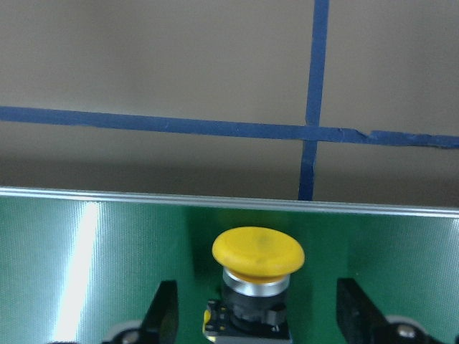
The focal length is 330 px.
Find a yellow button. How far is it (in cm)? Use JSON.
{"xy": [259, 254], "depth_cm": 14.8}
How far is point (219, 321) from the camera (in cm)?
15.2
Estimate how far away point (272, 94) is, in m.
0.230
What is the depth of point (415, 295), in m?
0.170
